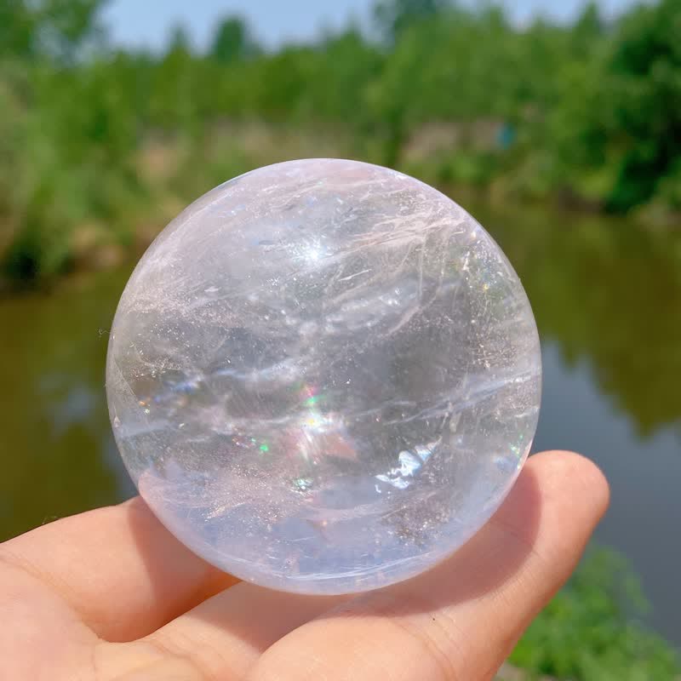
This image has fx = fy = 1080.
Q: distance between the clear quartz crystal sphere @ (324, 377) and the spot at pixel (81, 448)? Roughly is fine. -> 65 millimetres
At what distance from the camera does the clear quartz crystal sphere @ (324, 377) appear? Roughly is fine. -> 161 millimetres
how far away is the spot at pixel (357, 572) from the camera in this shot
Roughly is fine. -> 162 millimetres
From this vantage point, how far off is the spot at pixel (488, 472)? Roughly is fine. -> 163 millimetres
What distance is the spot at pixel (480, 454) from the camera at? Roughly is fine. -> 162 millimetres
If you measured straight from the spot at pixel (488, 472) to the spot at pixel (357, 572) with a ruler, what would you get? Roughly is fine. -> 25 millimetres
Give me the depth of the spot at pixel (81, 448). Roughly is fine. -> 203 millimetres
